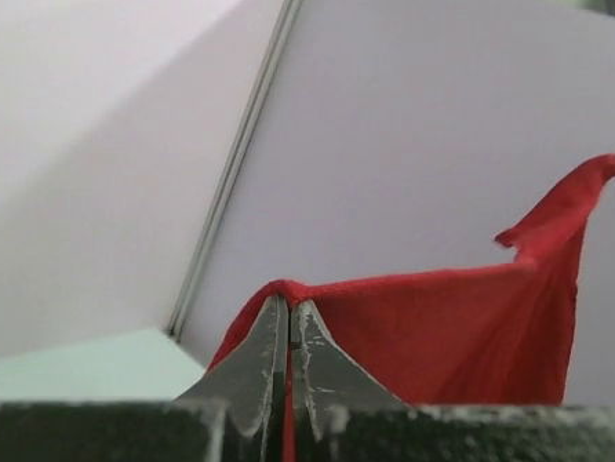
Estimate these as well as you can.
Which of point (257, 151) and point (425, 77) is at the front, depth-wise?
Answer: point (425, 77)
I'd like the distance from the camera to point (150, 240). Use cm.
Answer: 114cm
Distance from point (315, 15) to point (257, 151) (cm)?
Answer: 31cm
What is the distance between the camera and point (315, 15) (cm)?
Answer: 115cm
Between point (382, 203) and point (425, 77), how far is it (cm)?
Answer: 25cm
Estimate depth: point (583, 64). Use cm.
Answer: 88cm
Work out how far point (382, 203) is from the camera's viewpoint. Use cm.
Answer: 107cm
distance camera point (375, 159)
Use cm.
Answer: 108cm
